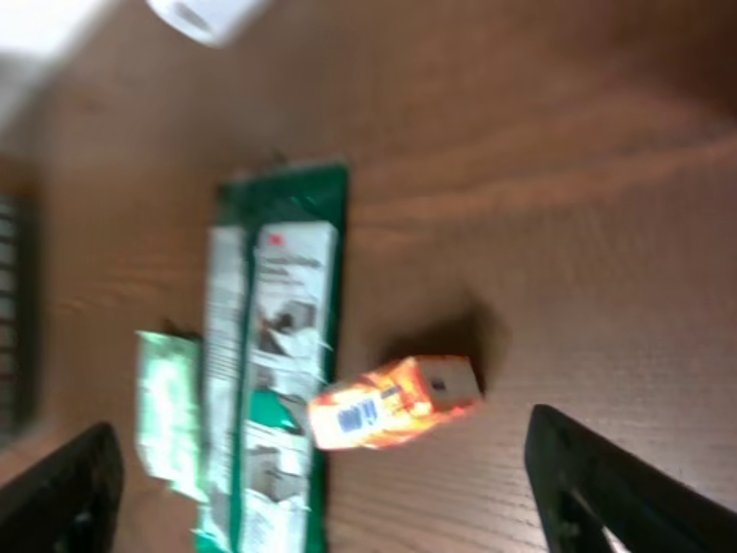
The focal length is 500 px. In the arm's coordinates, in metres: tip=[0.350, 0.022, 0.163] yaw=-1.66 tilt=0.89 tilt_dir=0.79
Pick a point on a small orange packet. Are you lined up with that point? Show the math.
Small orange packet: pixel (380, 409)
Spot straight below the gripper: (582, 380)
Error right in the picture: about -0.071 m
Error up in the picture: about -0.014 m
Picture right, in the arm's axes = (cos(yaw), sin(yaw)) = (cos(-1.66), sin(-1.66)) = (-0.089, -0.996)
Picture up, in the arm's axes = (-sin(yaw), cos(yaw)) = (0.996, -0.089)
Move = error right * picture right + error up * picture up = -0.071 * (-0.089, -0.996) + (-0.014) * (0.996, -0.089) = (-0.008, 0.072) m
New position = tip + move = (0.350, 0.022) + (-0.008, 0.072) = (0.342, 0.094) m
Length of the move = sqrt((-0.008)^2 + 0.072^2) = 0.072 m
Lined up (within 0.02 m)? 0.072 >= 0.02, so no
